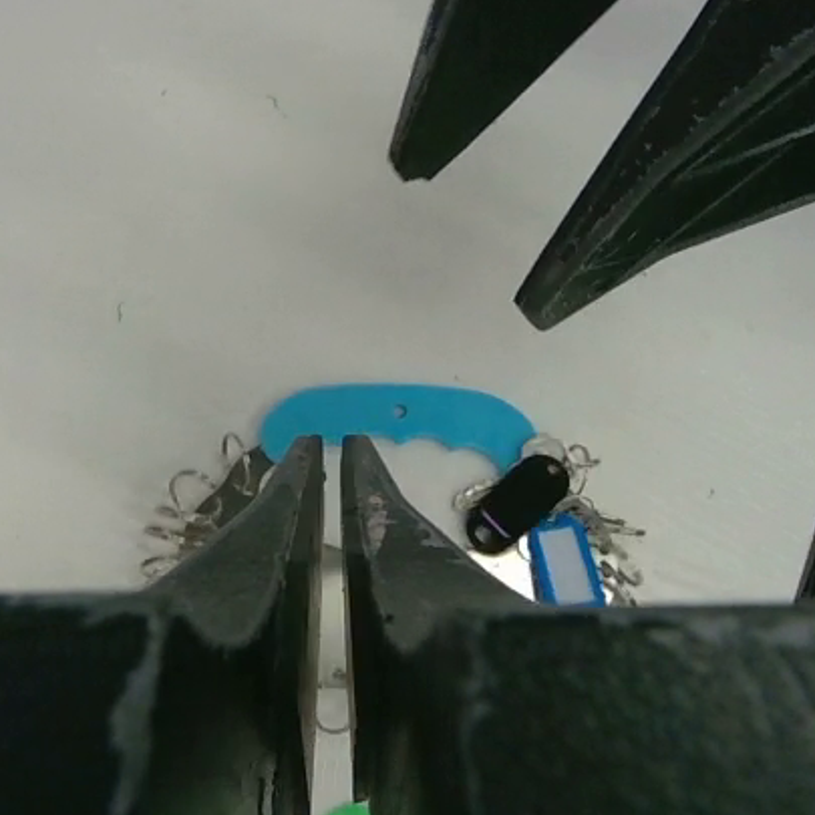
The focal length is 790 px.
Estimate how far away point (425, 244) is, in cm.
37.1
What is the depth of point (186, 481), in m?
0.32
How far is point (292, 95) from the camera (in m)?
0.40
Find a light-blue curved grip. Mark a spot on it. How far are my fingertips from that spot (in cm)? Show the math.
Where the fingertips would meet: at (329, 450), depth: about 14.9 cm
Light-blue curved grip: at (479, 421), depth: about 33.6 cm
Forward = object depth - fingertip depth = 33.6 - 14.9 = 18.7 cm
Right of the fingertips: about 6.1 cm
Down from the fingertips: about 1.2 cm
Distance = sqrt(forward^2 + right^2 + down^2) = sqrt(18.7^2 + 6.1^2 + 1.2^2) = 19.7 cm
